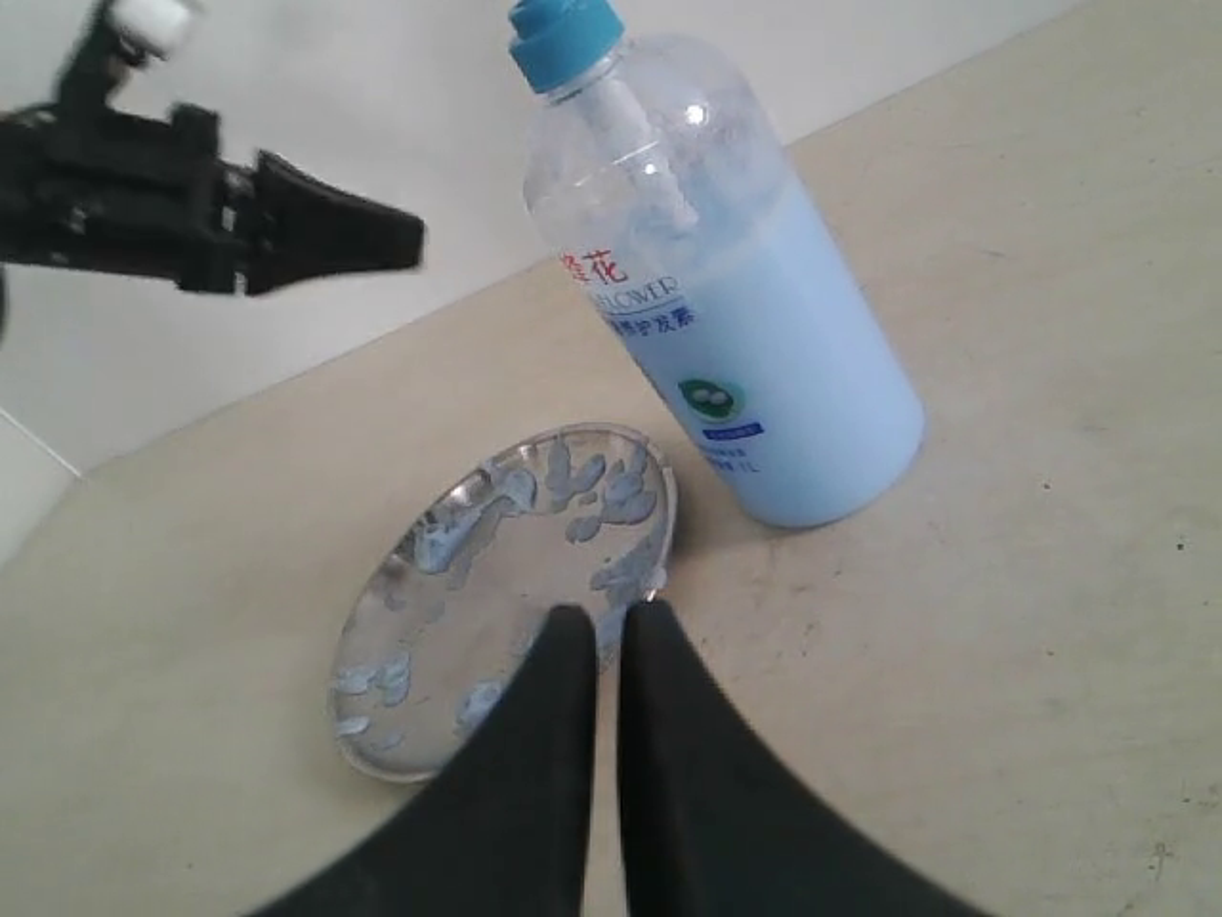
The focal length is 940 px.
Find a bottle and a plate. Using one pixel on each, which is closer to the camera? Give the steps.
Bottle: at (755, 344), depth ≈ 32.6 cm
Plate: at (499, 583), depth ≈ 47.2 cm
Compare the depths: 32.6 < 47.2
Closer to the camera: bottle
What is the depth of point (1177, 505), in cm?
29.8
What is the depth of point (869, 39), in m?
0.60
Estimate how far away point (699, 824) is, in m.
0.07
